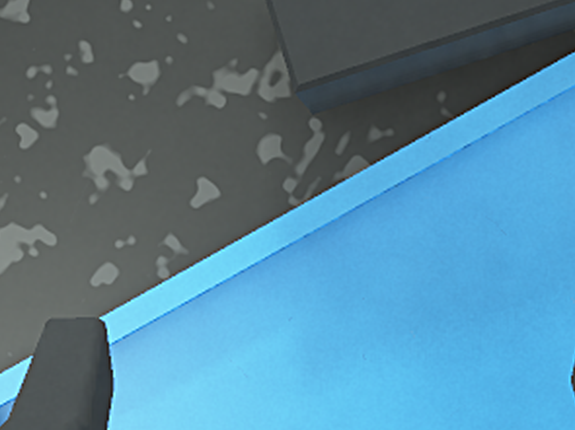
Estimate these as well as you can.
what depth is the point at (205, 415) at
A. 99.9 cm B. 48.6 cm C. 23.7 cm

C.

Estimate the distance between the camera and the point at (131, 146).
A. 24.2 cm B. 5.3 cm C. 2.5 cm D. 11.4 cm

A.

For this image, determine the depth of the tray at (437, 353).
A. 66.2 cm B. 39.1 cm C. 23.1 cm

C.

